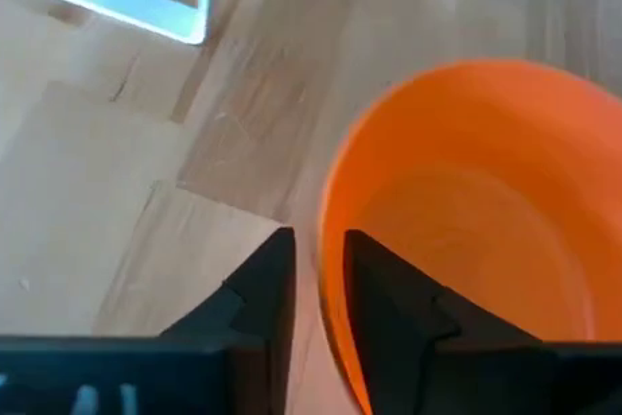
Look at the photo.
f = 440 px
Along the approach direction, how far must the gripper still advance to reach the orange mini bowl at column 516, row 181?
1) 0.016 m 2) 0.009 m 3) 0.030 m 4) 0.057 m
3) 0.030 m
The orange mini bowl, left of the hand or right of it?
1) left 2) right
2) right
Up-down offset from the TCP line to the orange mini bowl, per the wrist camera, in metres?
up 0.008 m
